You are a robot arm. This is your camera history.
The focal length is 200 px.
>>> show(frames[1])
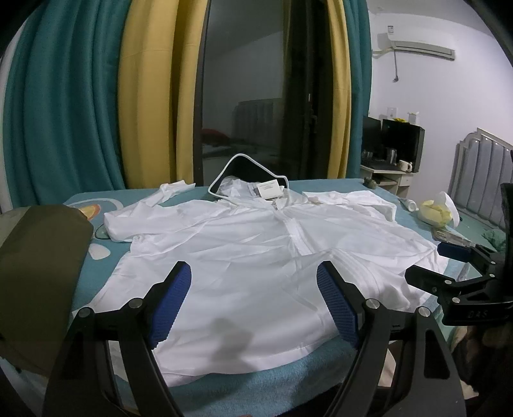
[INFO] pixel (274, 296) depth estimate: 20 cm
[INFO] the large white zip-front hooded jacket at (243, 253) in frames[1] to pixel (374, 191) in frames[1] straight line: 56 cm
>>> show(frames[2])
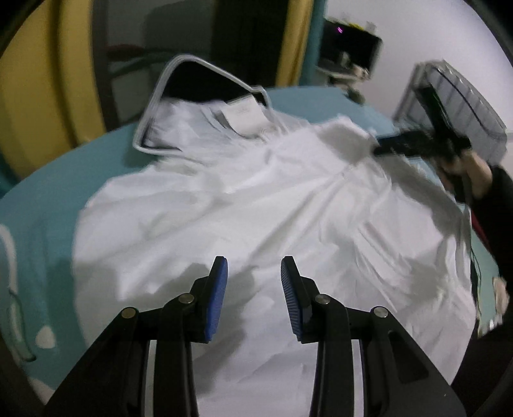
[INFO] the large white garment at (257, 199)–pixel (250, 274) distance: 8 cm
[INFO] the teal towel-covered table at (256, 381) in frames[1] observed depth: 12 cm
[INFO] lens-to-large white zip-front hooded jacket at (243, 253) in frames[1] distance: 30 cm
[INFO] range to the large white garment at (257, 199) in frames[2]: 20 cm
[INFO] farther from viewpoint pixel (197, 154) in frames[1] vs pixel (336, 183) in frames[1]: pixel (197, 154) in frames[1]
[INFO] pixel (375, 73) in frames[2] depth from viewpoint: 120 cm
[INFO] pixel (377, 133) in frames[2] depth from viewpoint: 38 cm
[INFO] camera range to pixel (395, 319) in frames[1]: 6 cm
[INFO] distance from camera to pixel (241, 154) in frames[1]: 53 cm
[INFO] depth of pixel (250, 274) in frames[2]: 15 cm
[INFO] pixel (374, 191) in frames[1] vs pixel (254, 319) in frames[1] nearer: pixel (254, 319) in frames[1]
